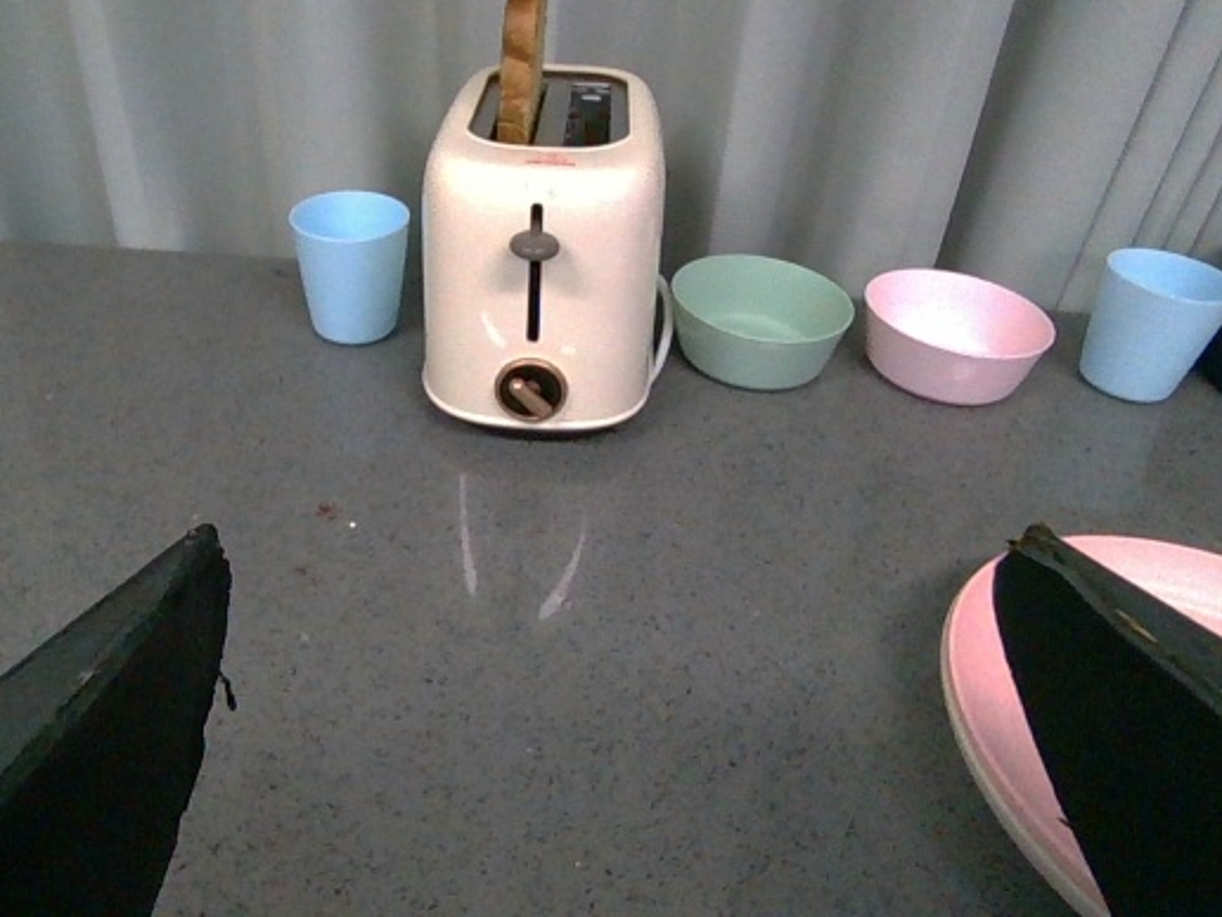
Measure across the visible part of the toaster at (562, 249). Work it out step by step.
Actual size: about 12.5 cm
Opposite edges: (422, 249), (659, 249)
Size in pixels = 659 - 422 = 237 px
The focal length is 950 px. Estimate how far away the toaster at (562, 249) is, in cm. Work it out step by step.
Depth = focal length * actual size / size in pixels = 950 * 12.5 / 237 = 50.1 cm
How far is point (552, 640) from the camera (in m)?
0.425
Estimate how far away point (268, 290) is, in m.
0.720
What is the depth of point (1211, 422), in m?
0.598
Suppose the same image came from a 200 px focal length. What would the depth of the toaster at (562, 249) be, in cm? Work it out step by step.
Depth = focal length * actual size / size in pixels = 200 * 12.5 / 237 = 10.5 cm
